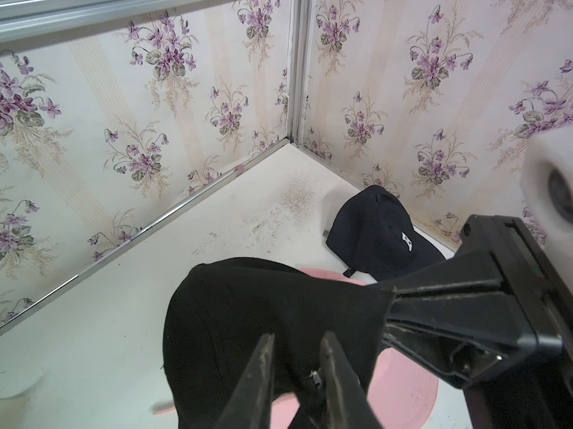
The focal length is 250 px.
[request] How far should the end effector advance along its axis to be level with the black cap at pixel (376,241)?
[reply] 346 mm
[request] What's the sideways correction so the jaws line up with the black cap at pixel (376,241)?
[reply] right: 152 mm
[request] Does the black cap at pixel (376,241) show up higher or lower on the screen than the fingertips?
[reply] higher
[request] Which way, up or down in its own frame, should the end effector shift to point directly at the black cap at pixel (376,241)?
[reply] down
